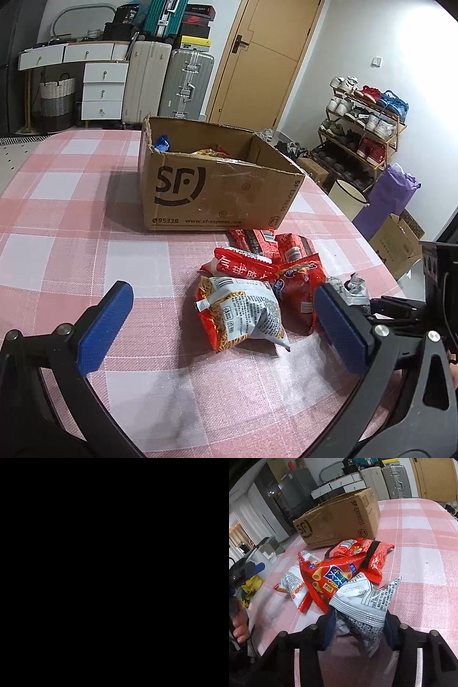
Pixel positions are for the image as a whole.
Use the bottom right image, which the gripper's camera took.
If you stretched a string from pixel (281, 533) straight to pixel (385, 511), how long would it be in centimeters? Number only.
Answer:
363.4
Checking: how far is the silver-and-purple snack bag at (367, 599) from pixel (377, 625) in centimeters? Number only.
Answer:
2.6
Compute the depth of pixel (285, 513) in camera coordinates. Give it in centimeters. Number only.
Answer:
239.2
